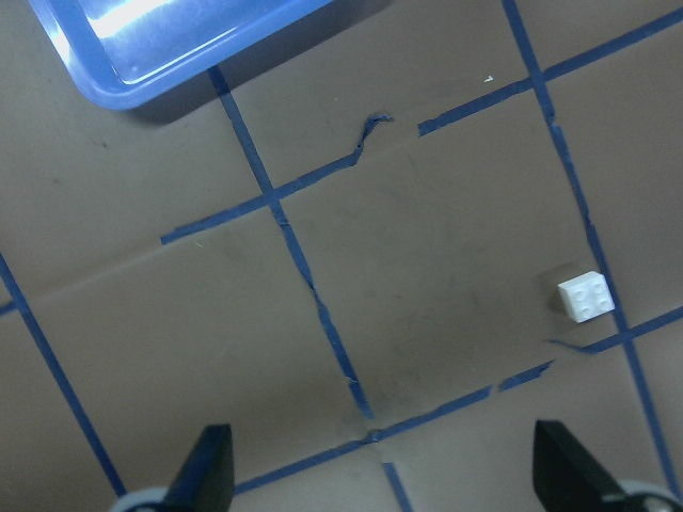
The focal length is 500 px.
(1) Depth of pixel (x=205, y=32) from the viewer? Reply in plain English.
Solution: Roughly 400 millimeters.
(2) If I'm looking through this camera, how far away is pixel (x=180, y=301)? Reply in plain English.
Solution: About 433 millimeters.
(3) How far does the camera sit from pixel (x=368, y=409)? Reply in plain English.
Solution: Somewhere near 448 millimeters.
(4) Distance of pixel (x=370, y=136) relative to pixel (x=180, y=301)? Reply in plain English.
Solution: Around 216 millimeters, point to point.
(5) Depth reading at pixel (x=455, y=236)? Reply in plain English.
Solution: Depth: 424 millimeters.
